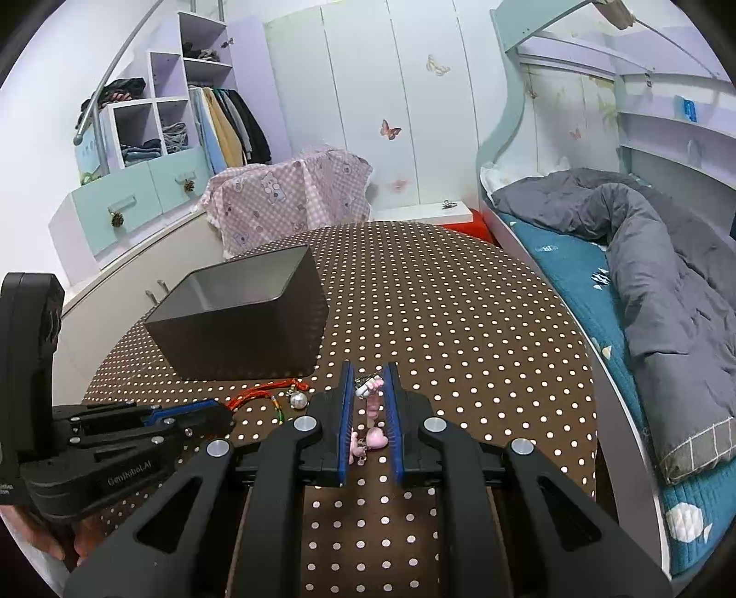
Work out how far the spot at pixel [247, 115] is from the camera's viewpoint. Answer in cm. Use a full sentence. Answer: The distance from the camera to the spot at pixel [247, 115] is 124.7cm.
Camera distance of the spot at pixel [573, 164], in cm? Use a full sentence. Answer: The spot at pixel [573, 164] appears at a camera distance of 131.1cm.
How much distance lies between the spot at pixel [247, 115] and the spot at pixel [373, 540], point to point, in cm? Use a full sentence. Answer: The segment joining the spot at pixel [247, 115] and the spot at pixel [373, 540] has a length of 175.7cm.
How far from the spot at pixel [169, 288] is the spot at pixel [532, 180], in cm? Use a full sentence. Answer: In the real scene, the spot at pixel [532, 180] and the spot at pixel [169, 288] are separated by 171.7cm, point to point.
